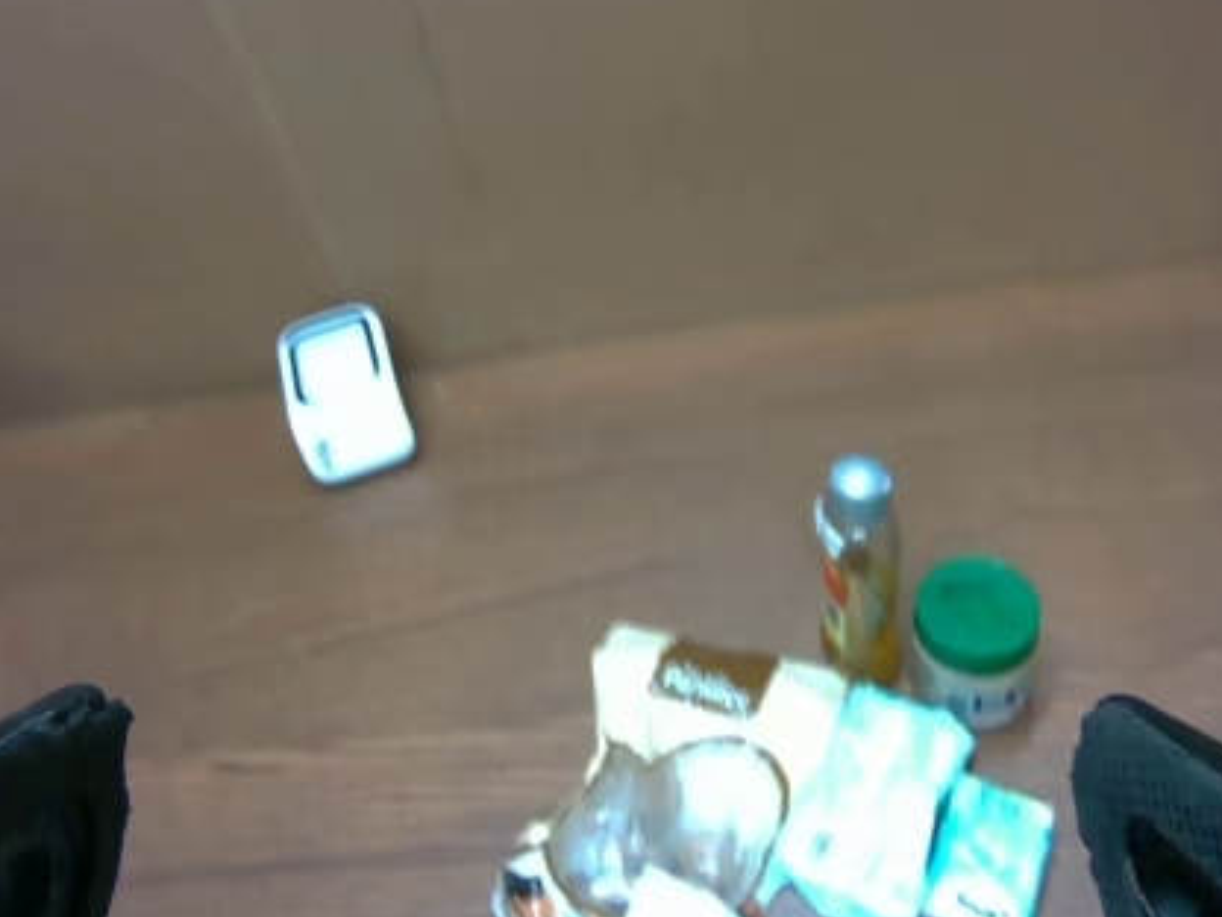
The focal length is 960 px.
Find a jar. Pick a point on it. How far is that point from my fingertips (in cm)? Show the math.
Where the fingertips would meet: at (617, 739), depth ≈ 9.5 cm
Jar: at (976, 601), depth ≈ 52.2 cm
Ahead = object depth - fingertip depth = 52.2 - 9.5 = 42.7 cm
Right of the fingertips ≈ 19.6 cm
Down from the fingertips ≈ 8.1 cm
Distance = √(ahead² + right² + down²) = √(42.7² + 19.6² + 8.1²) = 47.7 cm
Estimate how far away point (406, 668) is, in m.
0.658
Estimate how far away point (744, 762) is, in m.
0.543
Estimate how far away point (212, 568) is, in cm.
76.0
